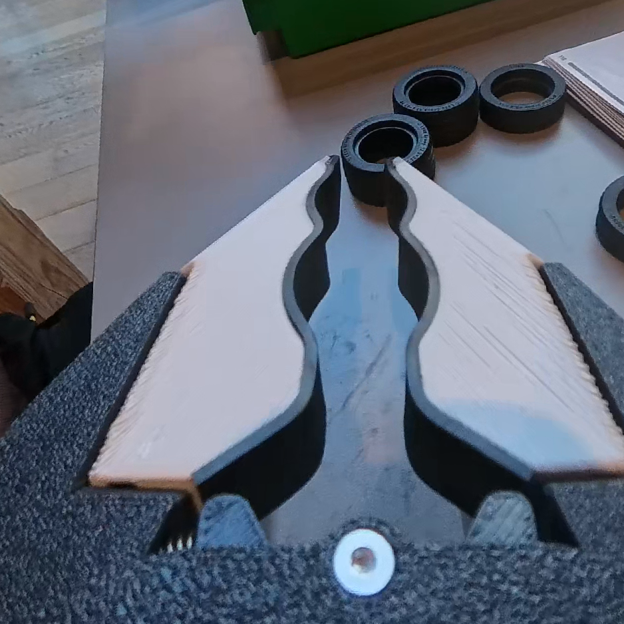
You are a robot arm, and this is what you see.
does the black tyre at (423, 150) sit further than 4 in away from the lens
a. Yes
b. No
a
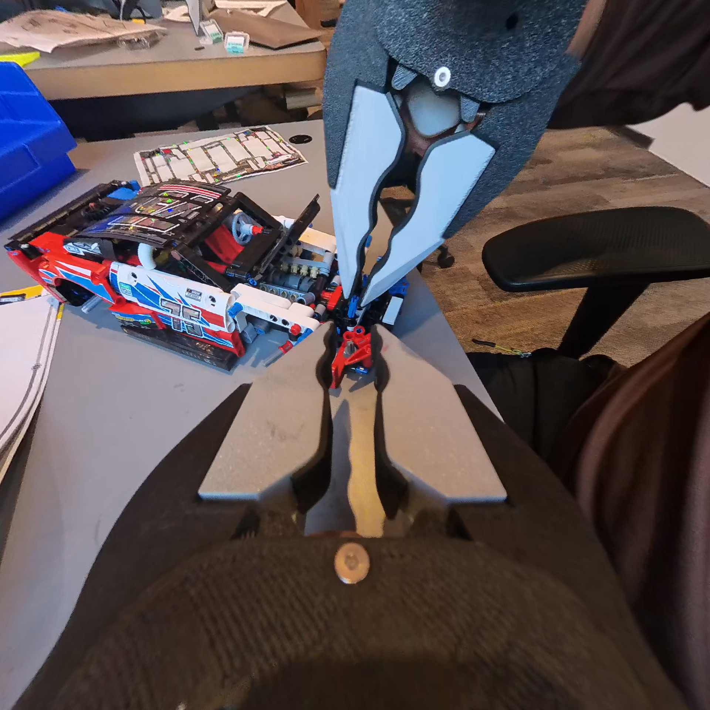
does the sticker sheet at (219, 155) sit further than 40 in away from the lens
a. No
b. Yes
a
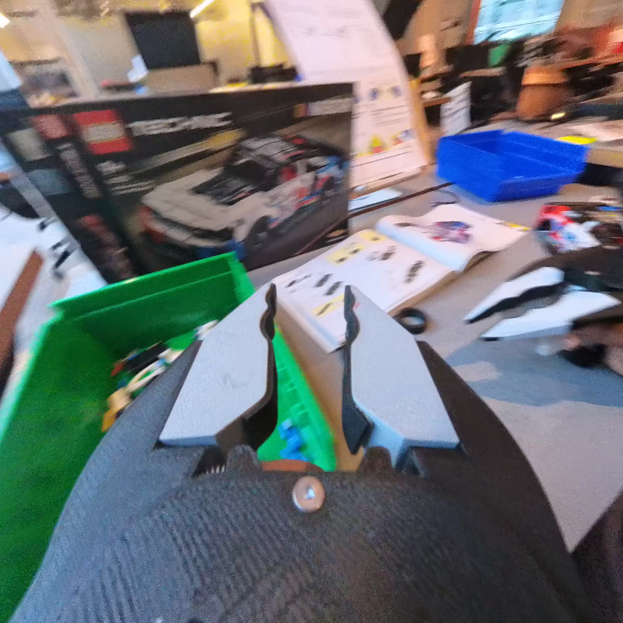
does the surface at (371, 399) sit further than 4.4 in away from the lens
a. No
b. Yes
a
